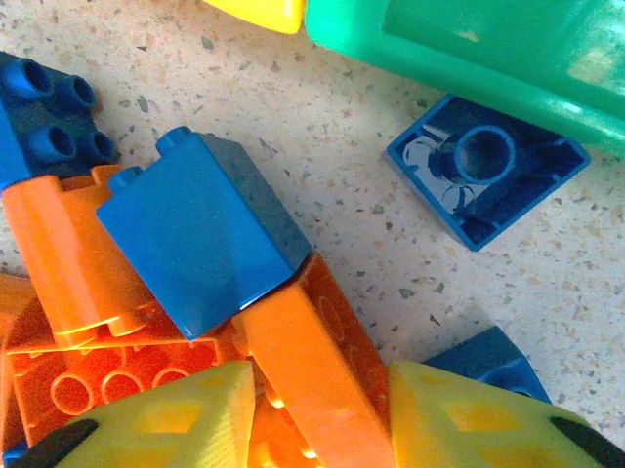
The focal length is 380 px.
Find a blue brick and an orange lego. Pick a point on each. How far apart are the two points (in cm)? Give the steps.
Blue brick: at (202, 228), depth: about 8.6 cm
Orange lego: at (85, 282), depth: about 9.4 cm
Offset in the image plane: about 3.4 cm
Depth offset = 9.4 - 8.6 = 0.8 cm
Distance = sqrt(offset in the image plane^2 + depth offset^2) = sqrt(3.4^2 + 0.8^2) = 3.5 cm
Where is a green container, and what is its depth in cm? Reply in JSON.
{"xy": [537, 60], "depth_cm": 6.7}
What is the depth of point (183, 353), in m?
0.106
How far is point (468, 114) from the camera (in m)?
0.085
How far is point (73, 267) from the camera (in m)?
0.094
